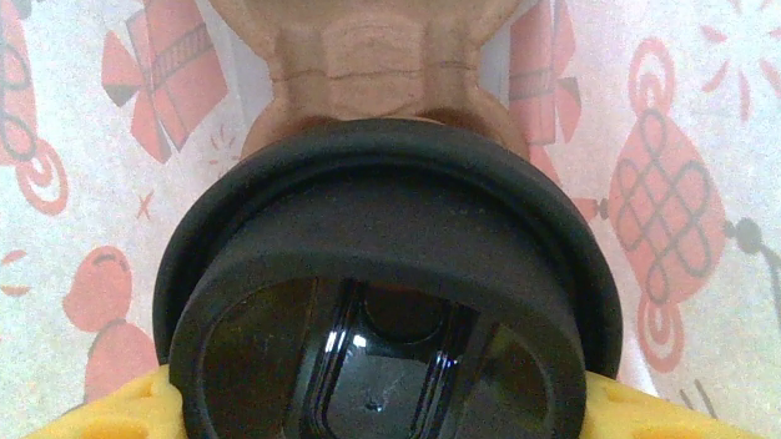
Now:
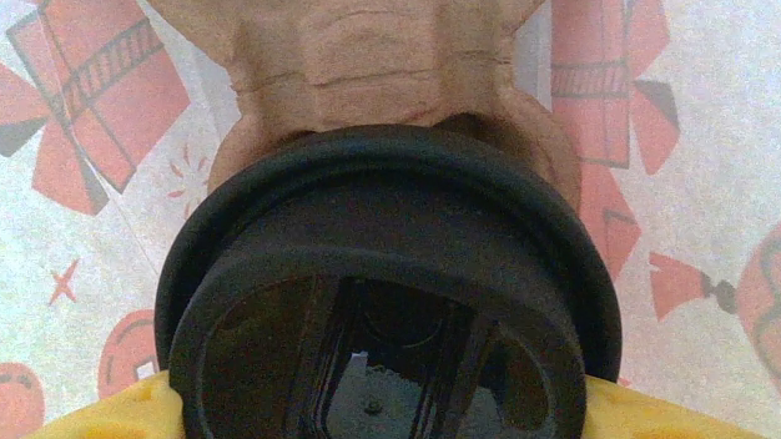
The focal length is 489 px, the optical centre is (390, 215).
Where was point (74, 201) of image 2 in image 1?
[151, 149]
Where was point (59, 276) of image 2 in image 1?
[142, 199]
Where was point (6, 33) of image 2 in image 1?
[125, 22]
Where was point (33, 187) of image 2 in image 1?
[130, 132]
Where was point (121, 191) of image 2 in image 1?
[179, 150]
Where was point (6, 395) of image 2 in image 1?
[113, 270]
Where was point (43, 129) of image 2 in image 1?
[138, 92]
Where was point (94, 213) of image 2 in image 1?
[162, 162]
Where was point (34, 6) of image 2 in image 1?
[142, 6]
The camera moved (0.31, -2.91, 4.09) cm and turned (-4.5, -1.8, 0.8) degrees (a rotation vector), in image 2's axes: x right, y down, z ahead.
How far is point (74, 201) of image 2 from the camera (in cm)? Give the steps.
Match in image 1: (151, 149)
Lens distortion: small
With the camera's turn undone = (151, 149) rotated by (4.5, 1.8, -0.8) degrees = (166, 114)
Disparity in x = 166 - 74 = 92 px
Pixels from centre = 166 - 390 = -224 px
Depth = (focal length * move right - pixels from centre * move ahead) / disparity = (489 * 0.31 - (-224) * 4.09) / 92 = (151.59 - (-916.16)) / 92 = 1067.75 / 92 = 11.6 cm
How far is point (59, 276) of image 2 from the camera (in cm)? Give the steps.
Match in image 1: (142, 199)
Lens distortion: small
With the camera's turn undone = (142, 199) rotated by (4.5, 1.8, -0.8) degrees = (159, 164)
Disparity in y = 164 - 276 = -112 px
Pixels from centre = 164 - 215 = -51 px
Depth = (focal length * move down - pixels from centre * move ahead) / disparity = (489 * (-2.91) - (-51) * 4.09) / (-112) = (-1422.99 - (-208.59)) / (-112) = -1214.4 / (-112) = 10.8 cm
